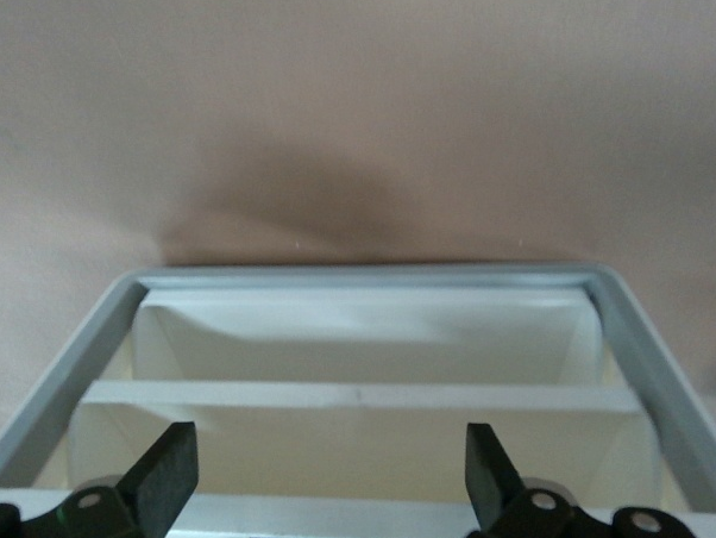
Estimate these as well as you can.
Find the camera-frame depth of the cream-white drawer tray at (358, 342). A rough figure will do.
27 cm
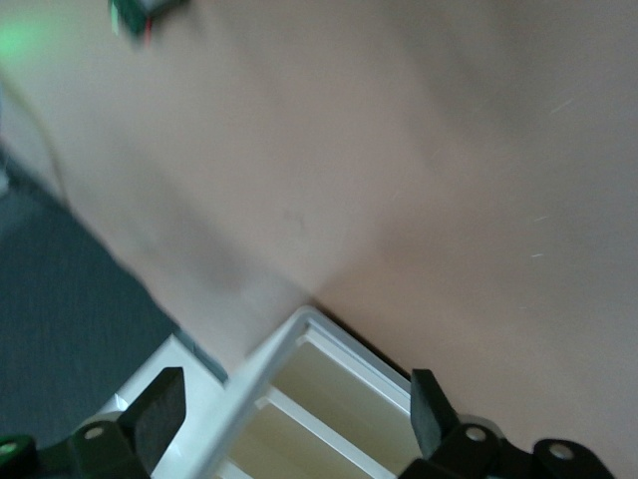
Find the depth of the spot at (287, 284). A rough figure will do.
40 cm
